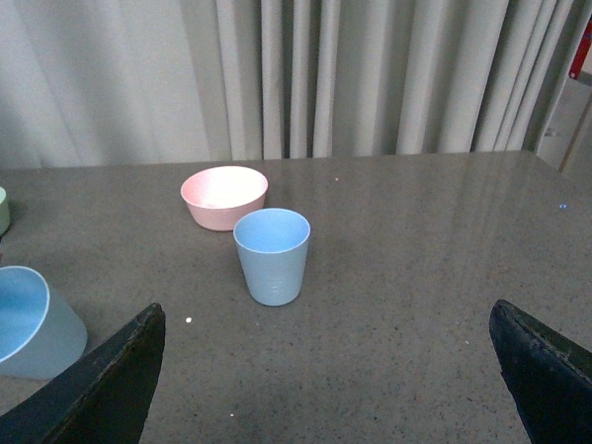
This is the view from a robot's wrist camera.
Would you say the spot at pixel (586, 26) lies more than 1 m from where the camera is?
no
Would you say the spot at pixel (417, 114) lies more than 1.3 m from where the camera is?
no
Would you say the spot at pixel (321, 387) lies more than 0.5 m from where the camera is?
no
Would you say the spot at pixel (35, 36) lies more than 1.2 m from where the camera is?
no
